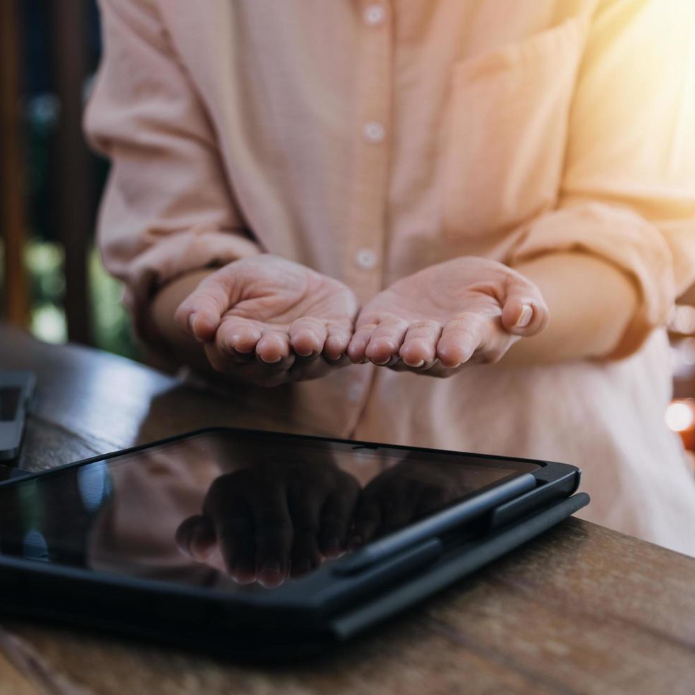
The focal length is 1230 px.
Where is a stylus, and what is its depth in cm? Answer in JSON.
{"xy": [435, 525], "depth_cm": 44.2}
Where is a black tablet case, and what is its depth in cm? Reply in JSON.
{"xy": [203, 628], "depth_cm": 40.6}
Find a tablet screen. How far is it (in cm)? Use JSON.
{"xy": [209, 510], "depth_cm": 48.4}
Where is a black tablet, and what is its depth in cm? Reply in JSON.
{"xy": [220, 537], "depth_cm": 45.1}
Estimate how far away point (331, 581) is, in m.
0.40
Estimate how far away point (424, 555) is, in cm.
43.4
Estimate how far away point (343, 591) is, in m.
0.40
